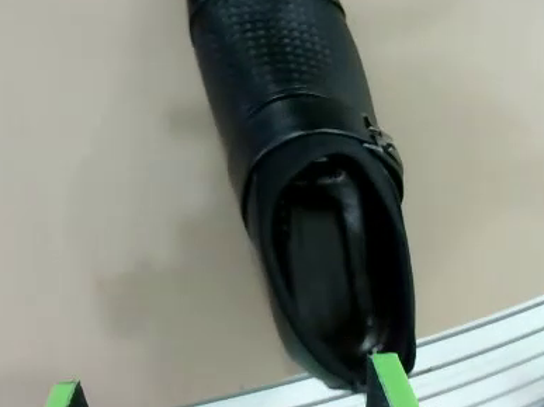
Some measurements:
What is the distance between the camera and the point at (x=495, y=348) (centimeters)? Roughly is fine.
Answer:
48 cm
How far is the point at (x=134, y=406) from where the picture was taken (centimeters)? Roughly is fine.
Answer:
30 cm
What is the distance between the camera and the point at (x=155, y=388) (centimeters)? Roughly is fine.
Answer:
30 cm
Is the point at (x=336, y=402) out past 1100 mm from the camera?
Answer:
No
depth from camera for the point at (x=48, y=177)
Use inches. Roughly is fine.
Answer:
11 in
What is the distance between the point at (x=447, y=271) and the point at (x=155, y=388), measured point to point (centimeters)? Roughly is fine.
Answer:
20 cm
